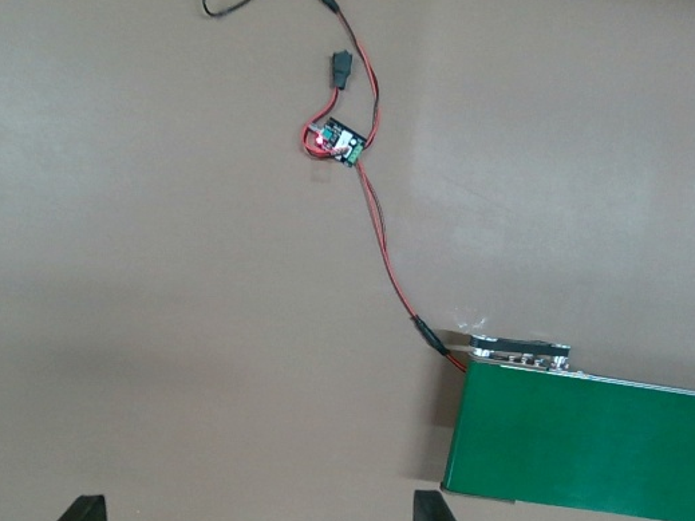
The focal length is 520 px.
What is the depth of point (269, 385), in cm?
62.2
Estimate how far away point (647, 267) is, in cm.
60.6
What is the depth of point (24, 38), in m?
0.561
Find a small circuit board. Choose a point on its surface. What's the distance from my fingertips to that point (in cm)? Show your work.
Where the fingertips would meet: pixel (263, 504), depth ≈ 16.4 cm
Small circuit board: pixel (338, 138), depth ≈ 57.1 cm
Ahead = object depth − fingertip depth = 57.1 − 16.4 = 40.7 cm
Right of the fingertips ≈ 5.7 cm
Down from the fingertips ≈ -24.9 cm
Distance = √(ahead² + right² + down²) = √(40.7² + 5.7² + (-24.9)²) = 48.1 cm
